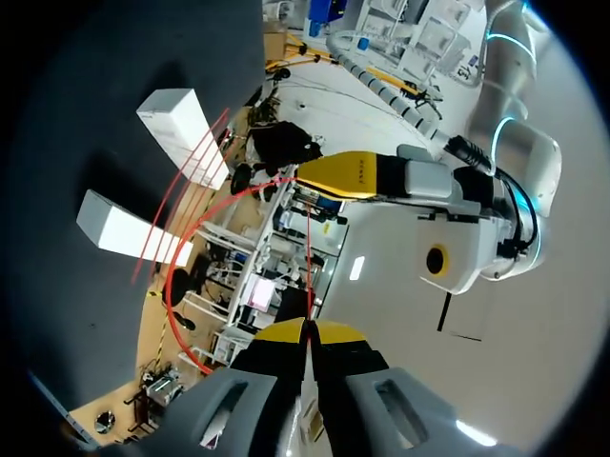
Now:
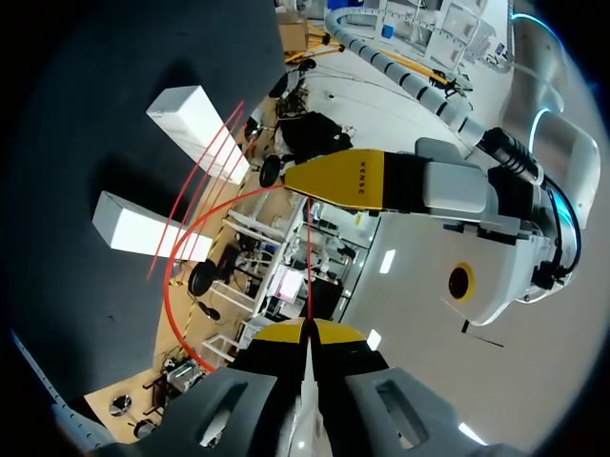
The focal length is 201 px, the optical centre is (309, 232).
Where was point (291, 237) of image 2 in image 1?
[261, 246]
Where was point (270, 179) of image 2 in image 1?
[241, 188]
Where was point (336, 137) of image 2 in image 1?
[307, 146]
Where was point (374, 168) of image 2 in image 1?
[369, 164]
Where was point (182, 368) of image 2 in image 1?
[161, 382]
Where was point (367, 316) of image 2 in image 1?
[340, 323]
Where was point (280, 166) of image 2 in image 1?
[251, 174]
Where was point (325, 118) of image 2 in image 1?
[296, 127]
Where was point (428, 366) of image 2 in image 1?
[406, 366]
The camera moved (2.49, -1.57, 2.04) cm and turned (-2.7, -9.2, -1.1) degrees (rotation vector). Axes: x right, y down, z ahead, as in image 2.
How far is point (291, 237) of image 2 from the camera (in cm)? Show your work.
Match in image 1: (261, 246)
Lens distortion: small
With the camera's turn undone = (261, 246) rotated by (2.7, 9.2, 1.1) degrees = (294, 236)
Parallax in x = 294 - 291 = 3 px, too small to triangulate
Estimated depth ≈ 196.7 cm
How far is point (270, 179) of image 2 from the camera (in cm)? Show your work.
Match in image 1: (241, 188)
Lens distortion: small
With the camera's turn undone = (241, 188) rotated by (2.7, 9.2, 1.1) degrees = (276, 179)
Parallax in x = 276 - 270 = 6 px, too small to triangulate
Estimated depth ≈ 176.3 cm
